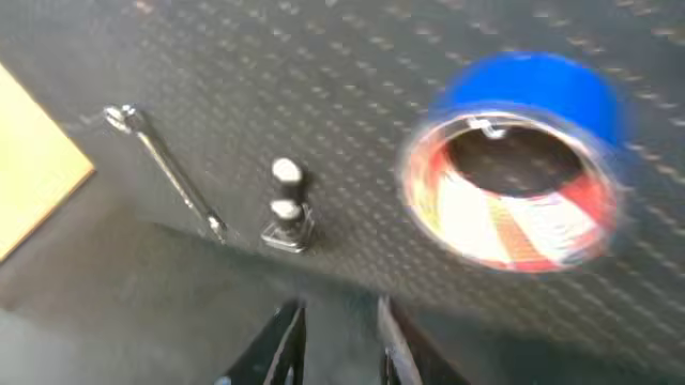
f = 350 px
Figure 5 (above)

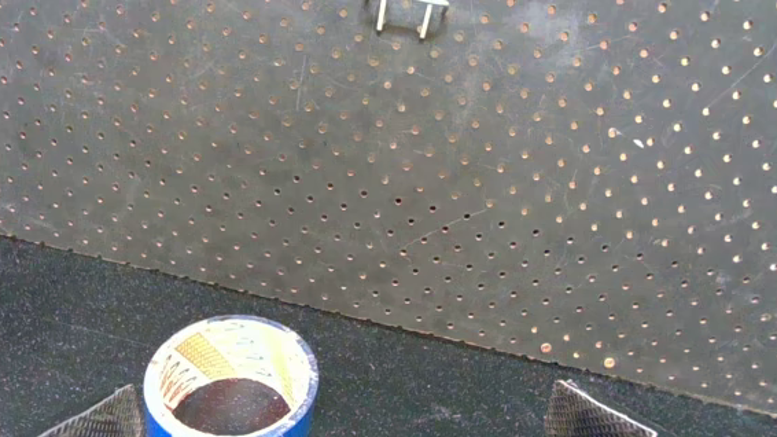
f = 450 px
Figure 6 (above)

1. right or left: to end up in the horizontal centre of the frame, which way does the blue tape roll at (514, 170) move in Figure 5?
Left
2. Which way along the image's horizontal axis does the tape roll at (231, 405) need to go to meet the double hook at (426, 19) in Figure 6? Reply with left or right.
Right
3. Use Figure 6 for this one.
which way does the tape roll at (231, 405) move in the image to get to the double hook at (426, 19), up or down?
Up
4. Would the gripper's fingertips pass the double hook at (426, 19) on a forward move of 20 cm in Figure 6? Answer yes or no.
No
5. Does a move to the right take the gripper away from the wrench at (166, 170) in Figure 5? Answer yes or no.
Yes
